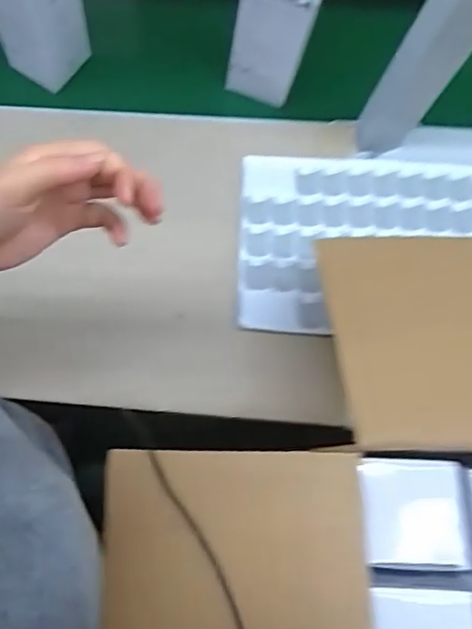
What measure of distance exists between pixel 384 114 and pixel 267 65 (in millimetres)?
134

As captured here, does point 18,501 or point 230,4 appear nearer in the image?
point 18,501

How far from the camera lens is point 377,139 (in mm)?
642

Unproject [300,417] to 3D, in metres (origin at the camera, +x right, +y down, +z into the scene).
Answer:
(0.058, 0.097, 0.584)

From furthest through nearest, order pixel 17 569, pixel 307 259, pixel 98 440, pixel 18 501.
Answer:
pixel 307 259 > pixel 98 440 > pixel 18 501 > pixel 17 569

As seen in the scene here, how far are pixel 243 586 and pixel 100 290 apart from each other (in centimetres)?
30.0

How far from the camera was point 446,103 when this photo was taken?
2.180 ft

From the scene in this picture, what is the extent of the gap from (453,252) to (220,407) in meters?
0.255

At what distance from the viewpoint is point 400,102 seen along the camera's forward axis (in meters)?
0.598

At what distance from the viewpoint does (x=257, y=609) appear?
1.310 feet

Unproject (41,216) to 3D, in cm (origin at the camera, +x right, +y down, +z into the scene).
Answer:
(-11.2, -5.6, 31.0)

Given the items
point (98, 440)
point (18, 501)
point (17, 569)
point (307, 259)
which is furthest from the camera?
point (307, 259)

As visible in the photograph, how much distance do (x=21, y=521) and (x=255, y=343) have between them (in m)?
0.362

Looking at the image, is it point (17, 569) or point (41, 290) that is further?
point (41, 290)

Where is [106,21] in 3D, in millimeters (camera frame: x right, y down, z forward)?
(-161, -367, 663)

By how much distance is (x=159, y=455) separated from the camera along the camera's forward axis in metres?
0.456

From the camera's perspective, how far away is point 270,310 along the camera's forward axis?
60.3cm

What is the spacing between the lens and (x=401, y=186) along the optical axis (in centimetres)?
65.0

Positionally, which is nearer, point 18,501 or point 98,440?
point 18,501

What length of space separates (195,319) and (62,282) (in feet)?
0.467

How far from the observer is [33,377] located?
54.5 centimetres

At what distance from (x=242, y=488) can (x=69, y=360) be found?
22.4cm

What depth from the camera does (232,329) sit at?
596 millimetres
